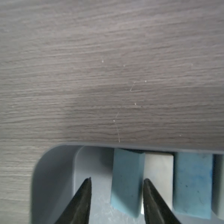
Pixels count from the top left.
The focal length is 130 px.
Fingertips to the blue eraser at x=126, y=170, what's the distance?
1.1 centimetres
